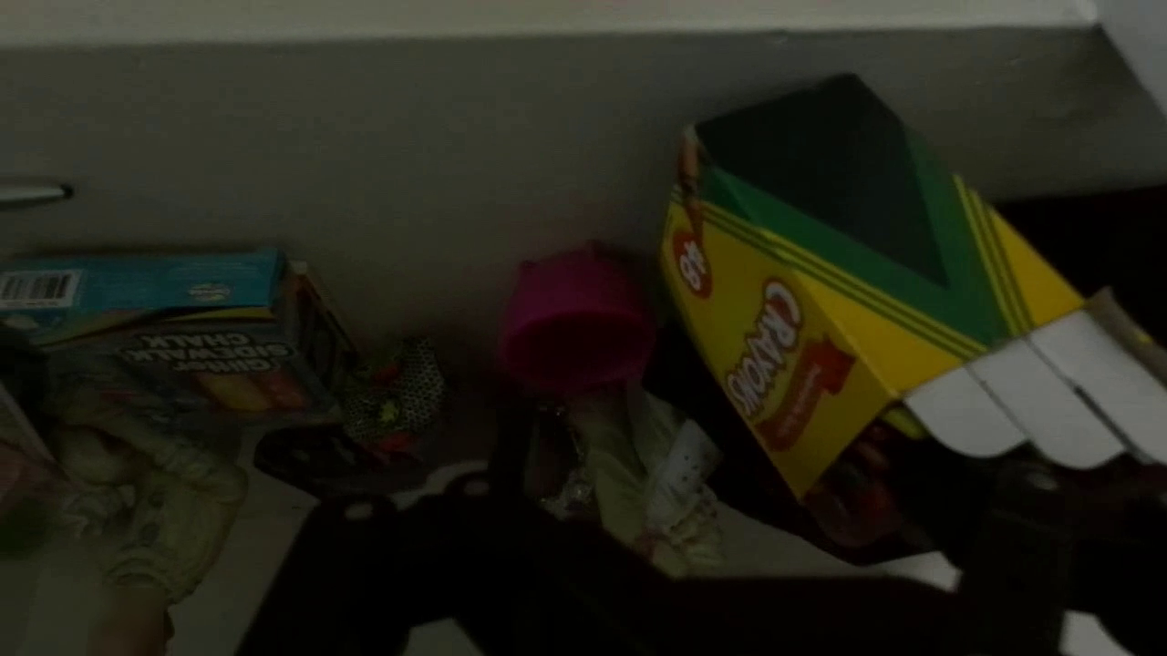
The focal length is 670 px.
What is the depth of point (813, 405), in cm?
16.0
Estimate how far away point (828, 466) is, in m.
0.164
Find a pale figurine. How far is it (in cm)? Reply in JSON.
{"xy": [630, 465], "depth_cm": 29.5}
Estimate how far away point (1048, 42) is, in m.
0.179
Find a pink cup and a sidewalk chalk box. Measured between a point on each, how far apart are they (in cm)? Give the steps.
Pink cup: pixel (579, 319), depth ≈ 24.6 cm
Sidewalk chalk box: pixel (183, 336), depth ≈ 21.8 cm
Difference in the image plane ≈ 12.9 cm
Depth difference = 24.6 − 21.8 = 2.8 cm
Distance = √(difference in the image plane² + depth difference²) = √(12.9² + 2.8²) = 13.2 cm
